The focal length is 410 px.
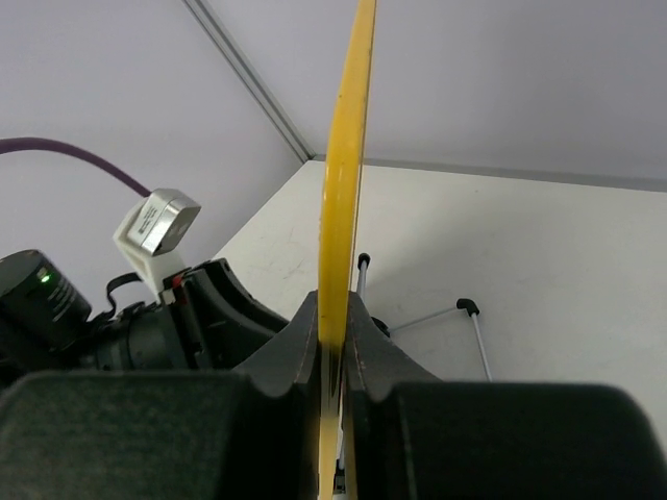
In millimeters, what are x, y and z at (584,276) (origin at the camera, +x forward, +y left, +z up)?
(370, -229, -19)

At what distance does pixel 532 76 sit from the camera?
0.428 meters

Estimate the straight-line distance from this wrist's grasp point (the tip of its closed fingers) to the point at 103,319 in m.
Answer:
0.225

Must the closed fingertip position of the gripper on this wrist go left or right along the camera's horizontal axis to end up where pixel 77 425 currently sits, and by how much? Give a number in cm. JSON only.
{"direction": "left", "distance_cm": 1.8}

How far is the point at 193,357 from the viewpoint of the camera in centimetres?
27.3

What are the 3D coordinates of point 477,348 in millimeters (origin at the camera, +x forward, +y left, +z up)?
(379, -134, -87)

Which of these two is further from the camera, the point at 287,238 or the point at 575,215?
the point at 287,238

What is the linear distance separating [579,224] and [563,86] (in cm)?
14.3

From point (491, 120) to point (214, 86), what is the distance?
0.558 m

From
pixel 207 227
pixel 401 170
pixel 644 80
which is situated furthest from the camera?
pixel 207 227

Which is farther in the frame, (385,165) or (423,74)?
(385,165)

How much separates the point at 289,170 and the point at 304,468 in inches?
36.08

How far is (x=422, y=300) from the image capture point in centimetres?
45.6

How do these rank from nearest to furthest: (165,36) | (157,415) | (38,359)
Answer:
(157,415)
(38,359)
(165,36)

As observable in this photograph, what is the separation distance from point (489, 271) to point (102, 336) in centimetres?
36.2

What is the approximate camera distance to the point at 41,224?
69.2cm

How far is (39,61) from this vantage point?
646 millimetres

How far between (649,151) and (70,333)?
53.7 centimetres

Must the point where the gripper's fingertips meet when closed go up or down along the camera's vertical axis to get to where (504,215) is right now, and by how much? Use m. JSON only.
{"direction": "up", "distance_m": 0.065}

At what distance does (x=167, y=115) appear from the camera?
77.1cm

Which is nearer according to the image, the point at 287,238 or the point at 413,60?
the point at 413,60

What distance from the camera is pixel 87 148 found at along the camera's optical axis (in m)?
0.707

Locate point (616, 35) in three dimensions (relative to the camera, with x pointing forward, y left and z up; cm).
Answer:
(35.0, -24.5, 19.1)

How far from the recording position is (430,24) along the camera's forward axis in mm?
459

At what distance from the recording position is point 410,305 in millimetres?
460

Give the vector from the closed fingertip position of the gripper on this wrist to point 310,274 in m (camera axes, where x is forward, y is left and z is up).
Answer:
(0.459, 0.036, -0.011)

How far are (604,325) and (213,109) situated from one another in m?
0.761
